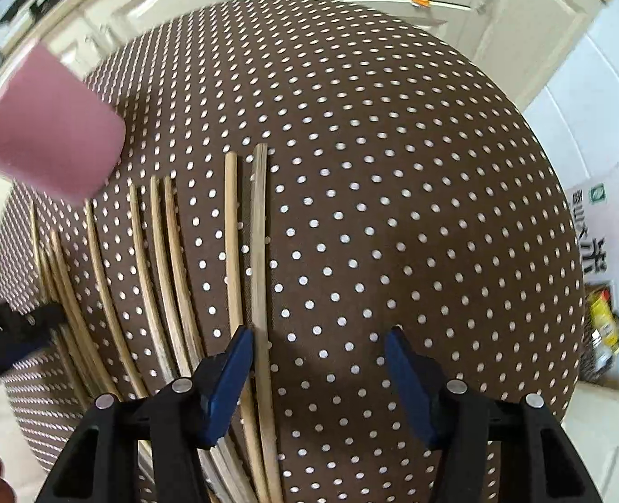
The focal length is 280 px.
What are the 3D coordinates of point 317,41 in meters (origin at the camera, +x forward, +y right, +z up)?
(0.156, 0.004, 0.148)

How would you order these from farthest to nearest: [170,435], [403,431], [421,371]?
[403,431]
[421,371]
[170,435]

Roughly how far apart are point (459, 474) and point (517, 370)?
107mm

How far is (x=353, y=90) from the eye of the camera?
0.473 ft

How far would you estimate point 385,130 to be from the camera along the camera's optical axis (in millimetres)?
137

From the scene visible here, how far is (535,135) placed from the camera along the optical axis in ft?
0.424

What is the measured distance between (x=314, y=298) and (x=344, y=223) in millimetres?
37

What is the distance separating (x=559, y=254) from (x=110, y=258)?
0.268 meters

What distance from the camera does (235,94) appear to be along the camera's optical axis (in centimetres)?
15.3

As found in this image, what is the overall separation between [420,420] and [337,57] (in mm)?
196

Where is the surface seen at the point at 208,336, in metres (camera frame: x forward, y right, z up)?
(0.127, -0.050, -0.041)

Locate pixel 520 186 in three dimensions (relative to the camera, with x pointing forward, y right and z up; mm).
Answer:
(123, 119, 39)

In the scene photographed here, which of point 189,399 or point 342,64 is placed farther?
point 342,64

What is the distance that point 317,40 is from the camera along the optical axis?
0.157 m

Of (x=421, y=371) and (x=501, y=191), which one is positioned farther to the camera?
(x=501, y=191)

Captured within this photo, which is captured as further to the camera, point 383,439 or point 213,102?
point 213,102

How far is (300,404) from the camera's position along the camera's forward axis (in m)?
0.117

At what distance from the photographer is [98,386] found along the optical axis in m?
0.127

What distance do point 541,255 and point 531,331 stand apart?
0.042 meters

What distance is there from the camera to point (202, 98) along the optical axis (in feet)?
0.514

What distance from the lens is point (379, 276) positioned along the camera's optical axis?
124 millimetres

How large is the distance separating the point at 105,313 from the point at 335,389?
0.142 metres

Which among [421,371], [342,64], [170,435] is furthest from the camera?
[342,64]
